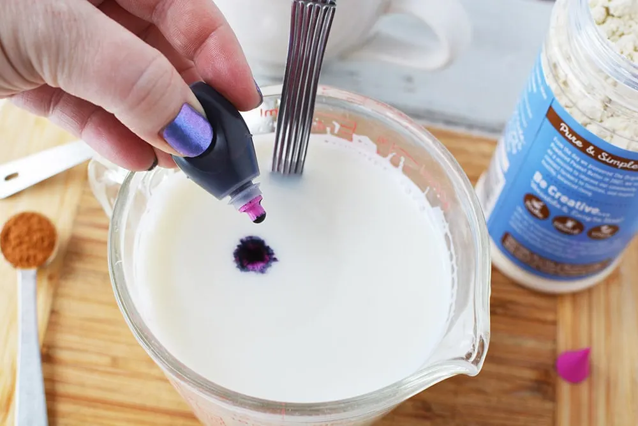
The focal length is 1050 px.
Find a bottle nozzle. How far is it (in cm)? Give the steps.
Location: (249, 202)
Opposite edges: (240, 187), (261, 221)
Apparent span = √((261 − 240)² + (221 − 187)²) = 40 px
Real span ≈ 1.2 cm
Distance from the camera = focal length × real span ÷ apparent span = 1050 × 1.2 ÷ 40 = 31.5 cm
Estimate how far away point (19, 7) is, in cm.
27.4
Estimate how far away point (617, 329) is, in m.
0.39
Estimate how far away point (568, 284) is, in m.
0.39
